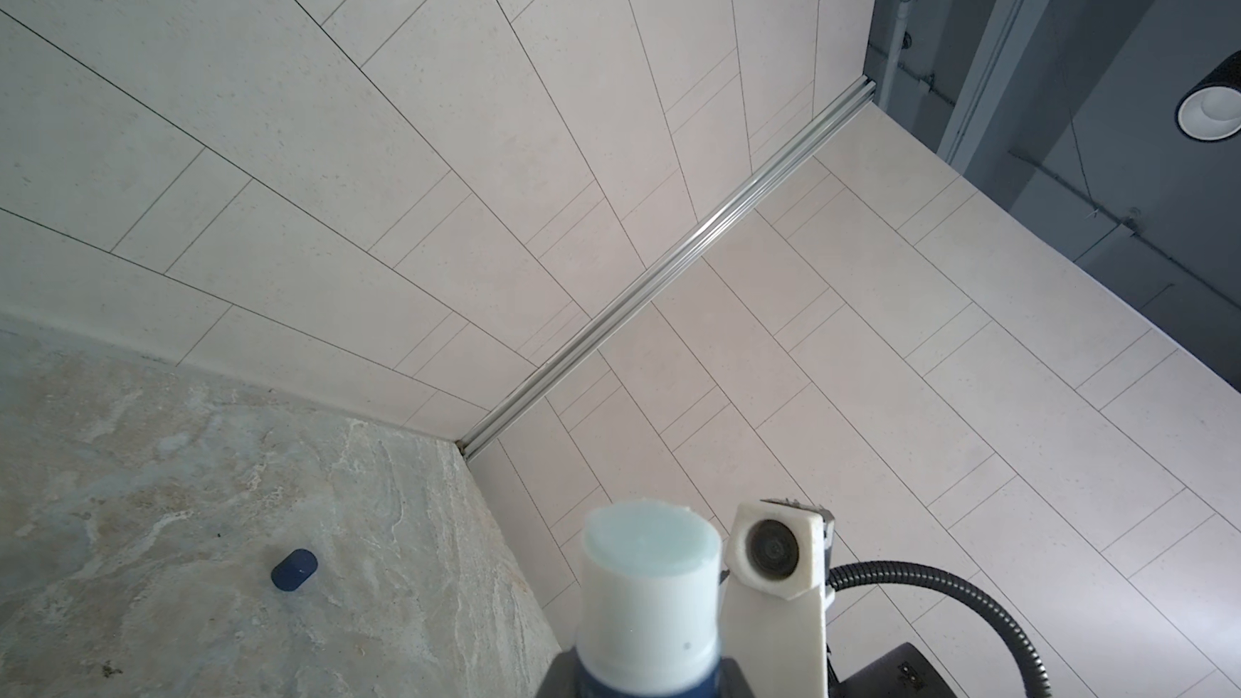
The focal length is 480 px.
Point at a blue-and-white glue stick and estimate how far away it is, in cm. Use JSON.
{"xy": [652, 546], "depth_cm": 7.5}
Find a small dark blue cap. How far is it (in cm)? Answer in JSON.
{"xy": [296, 569], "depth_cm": 41.9}
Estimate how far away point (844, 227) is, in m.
0.82
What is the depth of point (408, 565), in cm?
57.3
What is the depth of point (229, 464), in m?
0.46
